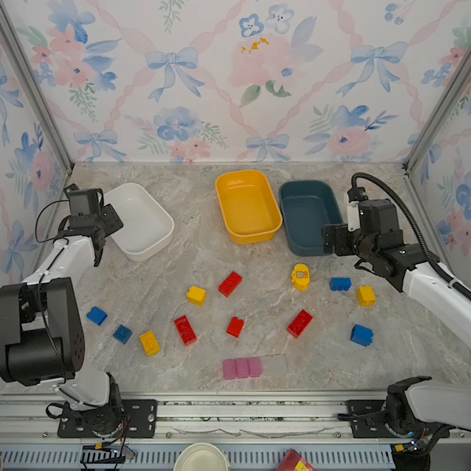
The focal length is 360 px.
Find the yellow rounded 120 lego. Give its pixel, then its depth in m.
(301, 272), 0.946 m
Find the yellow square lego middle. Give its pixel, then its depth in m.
(195, 295), 0.909 m
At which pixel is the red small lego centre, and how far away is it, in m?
(236, 325), 0.881 m
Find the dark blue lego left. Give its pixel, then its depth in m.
(123, 334), 0.858 m
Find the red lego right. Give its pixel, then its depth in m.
(303, 317), 0.880 m
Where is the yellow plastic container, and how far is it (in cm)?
(248, 206), 116.4 cm
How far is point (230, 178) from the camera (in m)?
1.11
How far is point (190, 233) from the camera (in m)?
1.06
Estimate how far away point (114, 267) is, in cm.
98.5
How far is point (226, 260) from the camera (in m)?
1.00
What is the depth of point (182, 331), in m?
0.86
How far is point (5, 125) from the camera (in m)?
0.92
